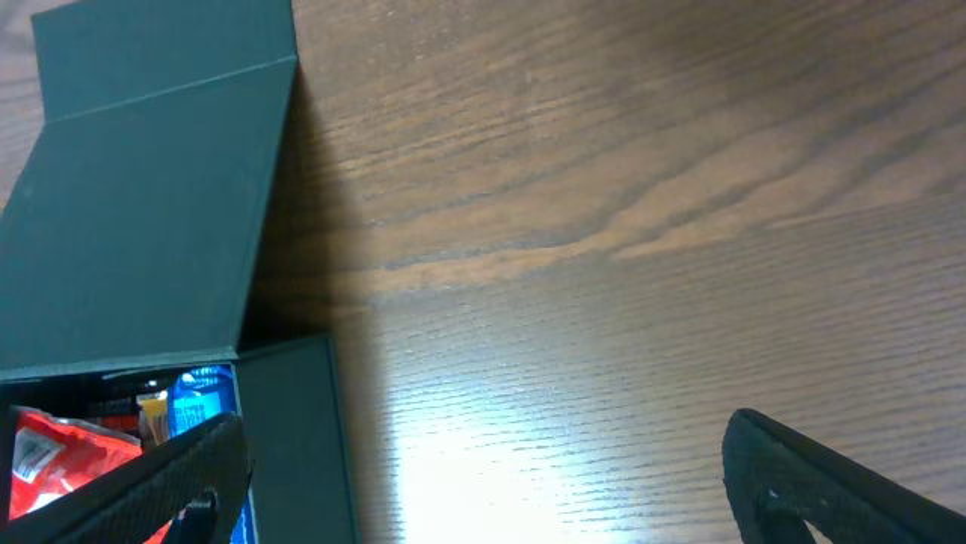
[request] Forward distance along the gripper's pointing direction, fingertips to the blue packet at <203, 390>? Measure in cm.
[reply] 10.7 cm
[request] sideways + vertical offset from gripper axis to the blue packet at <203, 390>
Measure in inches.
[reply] 5.0 in to the left, 2.8 in down
